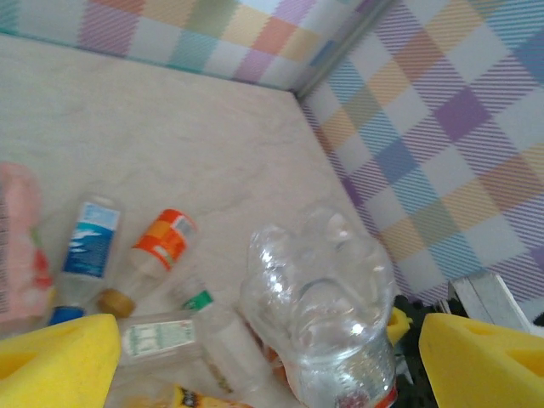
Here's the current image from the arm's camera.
Q: Suppose a hand presses on the camera-view right side of the orange-labelled bottle @ <162, 241> and shoves it sideways; will the orange-labelled bottle @ <162, 241> go away from the gripper or toward the gripper?
A: Away from the gripper
Q: During a right-to-left gripper sweep in the camera's view, is the orange-labelled bottle @ <162, 241> reached before or after the gripper's present spot?
A: After
Q: Relative to the blue-labelled bottle @ <89, 246>, is a rightward gripper move in the camera view a move toward or away from it?
A: Away from
Q: If I push the blue-labelled bottle @ <89, 246> from its right side, will it move toward the centre or away from the centre of the photo?
A: Away from the centre
